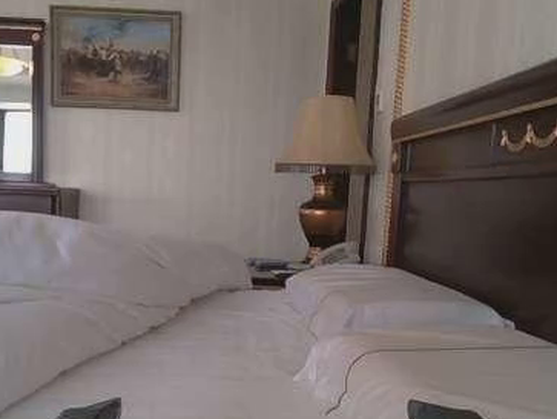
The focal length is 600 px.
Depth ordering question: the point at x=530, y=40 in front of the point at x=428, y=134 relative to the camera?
Yes

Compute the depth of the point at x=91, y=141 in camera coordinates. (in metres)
3.78 m

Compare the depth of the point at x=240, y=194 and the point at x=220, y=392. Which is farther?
The point at x=240, y=194

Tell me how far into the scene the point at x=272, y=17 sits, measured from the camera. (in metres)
3.88 m

